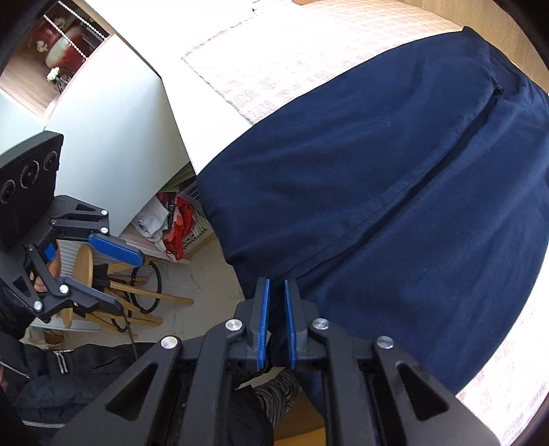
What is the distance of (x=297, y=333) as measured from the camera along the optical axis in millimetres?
74

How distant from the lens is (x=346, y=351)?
0.061 metres

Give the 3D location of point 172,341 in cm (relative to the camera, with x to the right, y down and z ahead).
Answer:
(-3.8, 4.2, 6.4)

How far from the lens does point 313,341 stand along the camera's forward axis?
0.072 meters

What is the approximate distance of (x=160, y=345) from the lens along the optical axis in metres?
0.061

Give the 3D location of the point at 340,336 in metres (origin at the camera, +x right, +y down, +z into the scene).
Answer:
(0.025, 0.040, 0.069)

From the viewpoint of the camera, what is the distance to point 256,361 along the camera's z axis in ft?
0.212

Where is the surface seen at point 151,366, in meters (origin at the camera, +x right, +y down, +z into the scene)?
(-0.042, 0.048, 0.052)

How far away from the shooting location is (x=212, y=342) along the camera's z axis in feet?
0.217

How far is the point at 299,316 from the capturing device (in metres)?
0.085

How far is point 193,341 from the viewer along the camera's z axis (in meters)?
0.070

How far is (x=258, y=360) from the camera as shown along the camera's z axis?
0.211 ft
